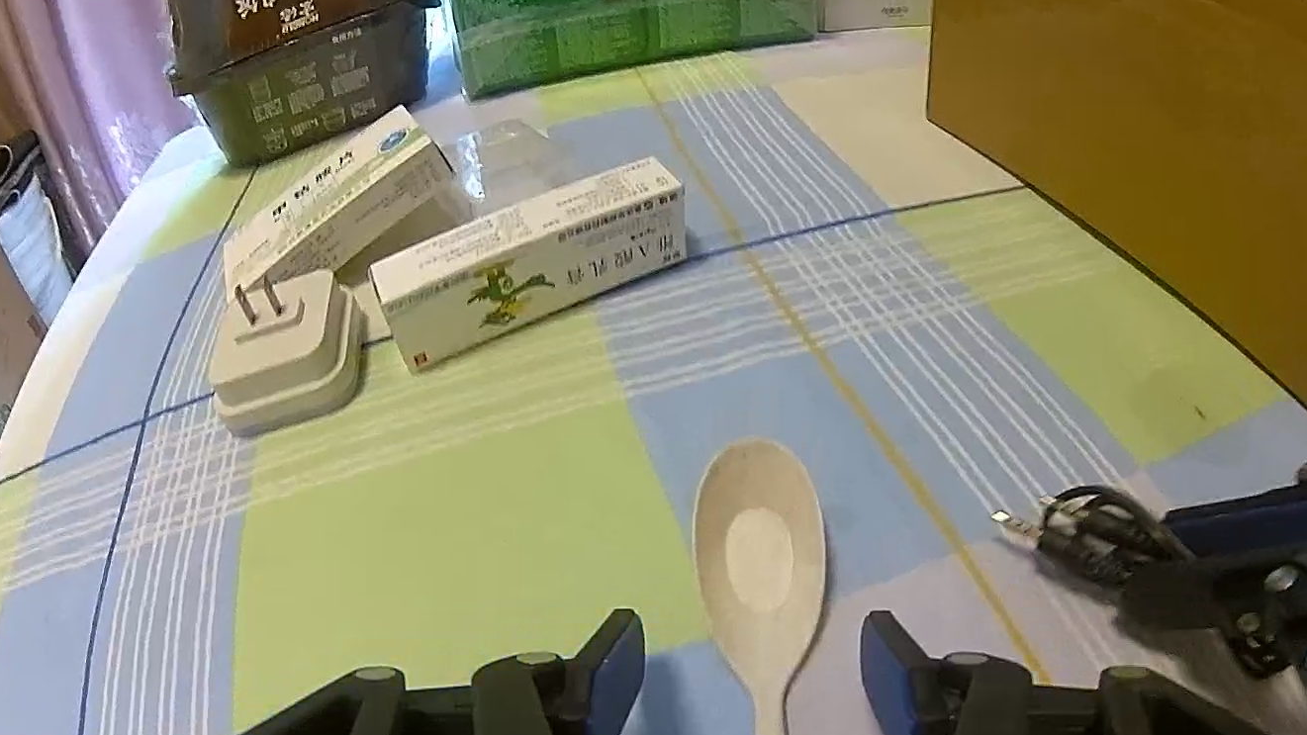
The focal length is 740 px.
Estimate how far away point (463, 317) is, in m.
0.26
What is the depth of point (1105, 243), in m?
0.31
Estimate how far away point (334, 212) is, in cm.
27.1
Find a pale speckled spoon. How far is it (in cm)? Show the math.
Position in the image: (756, 509)
Endpoints: (712, 635), (817, 631)
Apparent size = sqrt((817 - 712)^2 + (635 - 631)^2) = 105 px
True size ≈ 2.7 cm
Depth = focal length * true size / apparent size = 740 * 2.7 / 105 = 19.0 cm
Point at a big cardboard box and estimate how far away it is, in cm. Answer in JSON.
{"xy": [1294, 170], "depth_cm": 20.0}
